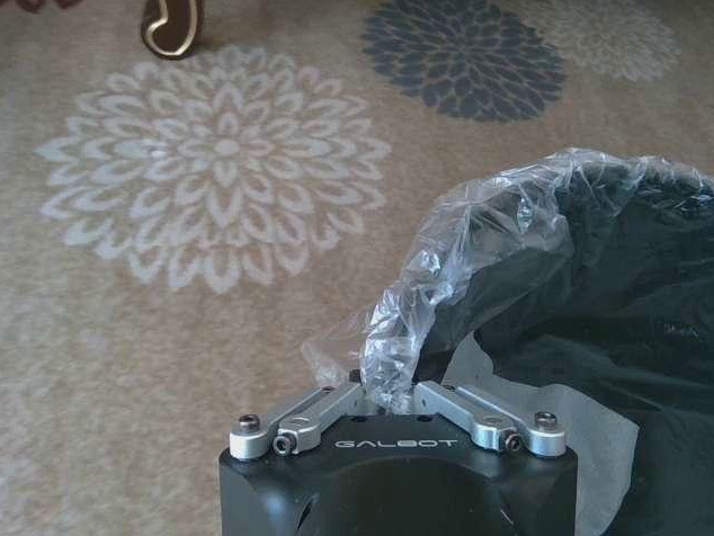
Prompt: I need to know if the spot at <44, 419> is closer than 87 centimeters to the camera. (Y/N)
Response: Y.

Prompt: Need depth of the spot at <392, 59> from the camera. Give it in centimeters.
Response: Maybe 75.5 centimeters.

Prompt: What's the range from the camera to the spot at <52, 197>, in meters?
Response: The spot at <52, 197> sits about 0.528 meters away.

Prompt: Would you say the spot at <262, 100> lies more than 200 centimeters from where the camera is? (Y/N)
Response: N.

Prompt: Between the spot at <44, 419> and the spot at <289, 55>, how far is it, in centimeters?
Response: Roughly 60.5 centimeters.

